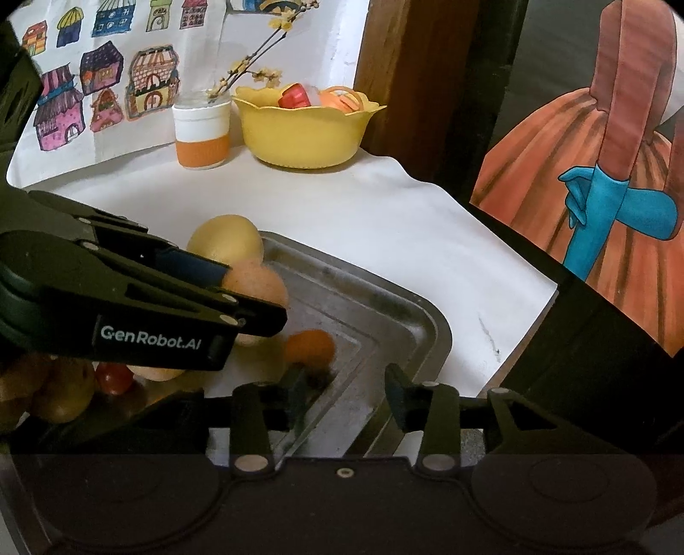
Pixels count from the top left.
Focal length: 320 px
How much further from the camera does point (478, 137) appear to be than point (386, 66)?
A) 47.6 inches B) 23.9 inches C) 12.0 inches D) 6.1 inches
D)
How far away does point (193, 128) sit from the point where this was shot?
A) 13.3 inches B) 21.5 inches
A)
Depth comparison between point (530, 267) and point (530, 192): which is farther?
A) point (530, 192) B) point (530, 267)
A)
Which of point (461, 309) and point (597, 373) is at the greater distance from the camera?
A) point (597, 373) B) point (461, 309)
A)
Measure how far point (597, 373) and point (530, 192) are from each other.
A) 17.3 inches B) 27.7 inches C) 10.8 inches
A)
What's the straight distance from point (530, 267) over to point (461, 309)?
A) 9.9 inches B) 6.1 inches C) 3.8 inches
B)
